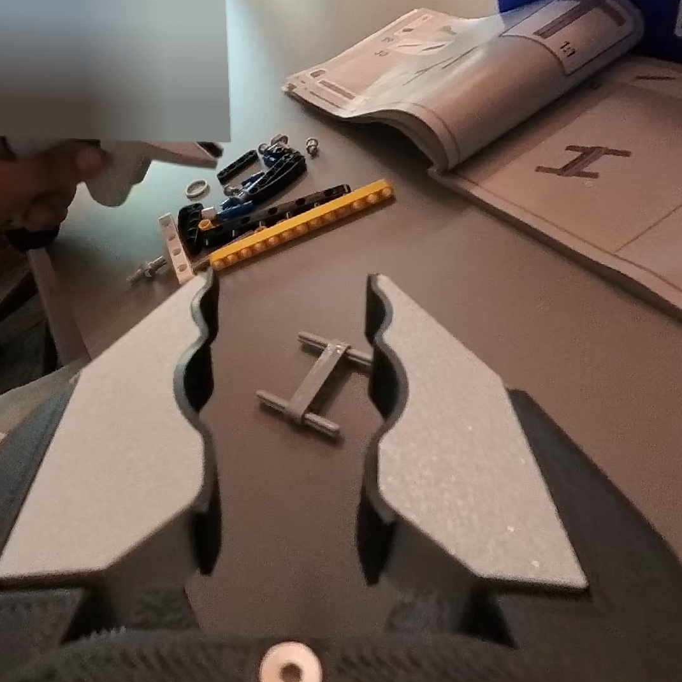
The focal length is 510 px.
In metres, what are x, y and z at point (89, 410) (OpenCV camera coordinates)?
(-0.043, 0.012, 0.083)

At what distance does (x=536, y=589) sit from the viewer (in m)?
0.066

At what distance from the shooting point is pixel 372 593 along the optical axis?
0.160 metres

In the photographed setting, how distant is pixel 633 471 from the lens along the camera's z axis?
0.537 ft

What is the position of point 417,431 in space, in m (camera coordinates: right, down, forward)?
(0.012, 0.014, 0.085)

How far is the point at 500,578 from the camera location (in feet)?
0.215

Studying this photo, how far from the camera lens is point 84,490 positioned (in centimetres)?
7.0

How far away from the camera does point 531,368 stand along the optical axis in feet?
0.630

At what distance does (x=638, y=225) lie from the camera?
0.214 metres

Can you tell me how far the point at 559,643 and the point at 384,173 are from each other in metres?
0.256

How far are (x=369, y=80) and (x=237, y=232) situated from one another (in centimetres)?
14.7

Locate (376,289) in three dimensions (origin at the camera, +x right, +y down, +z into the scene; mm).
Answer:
(8, -13, 125)

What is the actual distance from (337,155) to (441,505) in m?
0.268

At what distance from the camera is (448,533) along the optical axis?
70mm

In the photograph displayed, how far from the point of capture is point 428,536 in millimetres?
69
